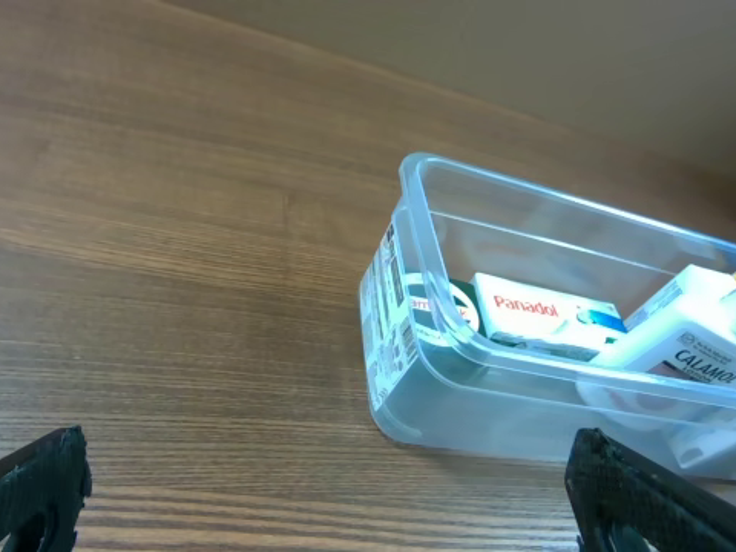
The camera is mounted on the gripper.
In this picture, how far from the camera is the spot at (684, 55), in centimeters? 64.2 cm
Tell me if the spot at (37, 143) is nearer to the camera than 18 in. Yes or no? Yes
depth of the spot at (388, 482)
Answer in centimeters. 24.6 cm
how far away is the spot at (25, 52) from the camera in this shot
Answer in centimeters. 36.3 cm
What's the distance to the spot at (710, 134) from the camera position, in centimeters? 73.8 cm
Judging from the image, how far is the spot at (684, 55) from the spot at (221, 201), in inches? 24.5 in
